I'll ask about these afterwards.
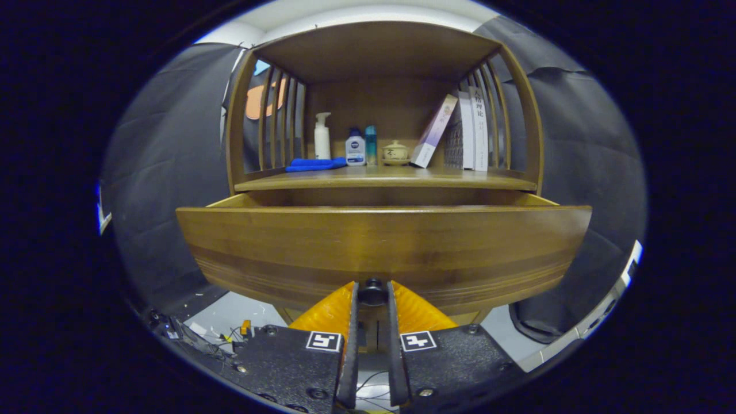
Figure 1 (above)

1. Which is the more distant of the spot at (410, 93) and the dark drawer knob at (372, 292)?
the spot at (410, 93)
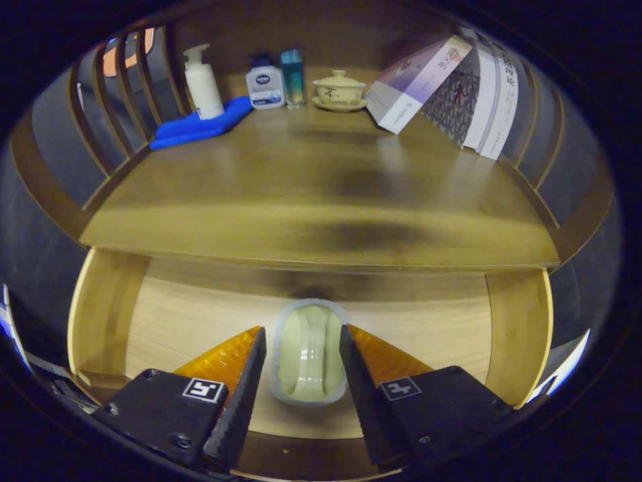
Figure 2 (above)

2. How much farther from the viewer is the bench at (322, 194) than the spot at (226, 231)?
approx. 21 mm
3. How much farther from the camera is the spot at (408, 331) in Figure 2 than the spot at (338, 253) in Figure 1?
43 mm
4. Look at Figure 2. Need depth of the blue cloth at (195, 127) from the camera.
approx. 222 mm
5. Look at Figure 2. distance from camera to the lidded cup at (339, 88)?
approx. 228 mm
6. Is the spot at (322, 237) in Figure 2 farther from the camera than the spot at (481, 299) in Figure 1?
no
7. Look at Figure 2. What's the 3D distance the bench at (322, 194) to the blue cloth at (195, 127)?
approx. 236 mm
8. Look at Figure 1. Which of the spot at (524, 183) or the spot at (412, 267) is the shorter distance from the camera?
the spot at (412, 267)
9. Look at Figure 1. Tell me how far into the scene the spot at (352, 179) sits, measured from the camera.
approx. 254 mm
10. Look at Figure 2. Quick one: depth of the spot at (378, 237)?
approx. 132 mm
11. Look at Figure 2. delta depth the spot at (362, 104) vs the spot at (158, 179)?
approx. 83 mm
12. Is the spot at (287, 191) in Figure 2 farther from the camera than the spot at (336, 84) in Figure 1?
no
